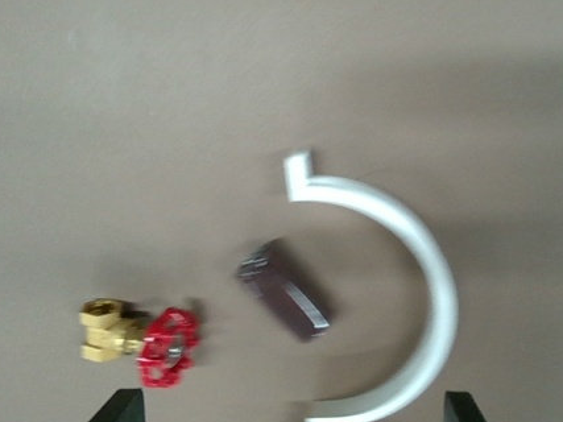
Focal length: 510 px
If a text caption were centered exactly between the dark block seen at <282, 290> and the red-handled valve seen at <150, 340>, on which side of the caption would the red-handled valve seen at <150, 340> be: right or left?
left

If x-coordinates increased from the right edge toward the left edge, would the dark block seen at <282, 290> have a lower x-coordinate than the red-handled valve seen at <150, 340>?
yes

